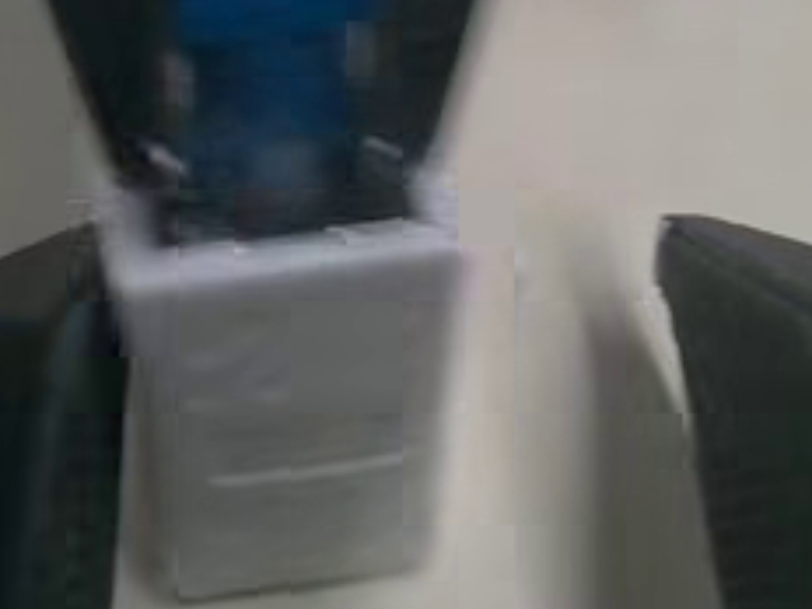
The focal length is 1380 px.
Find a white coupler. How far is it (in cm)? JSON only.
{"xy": [281, 407], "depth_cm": 8.7}
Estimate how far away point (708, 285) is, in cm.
9.9
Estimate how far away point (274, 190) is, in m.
0.078
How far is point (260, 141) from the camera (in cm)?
7.6
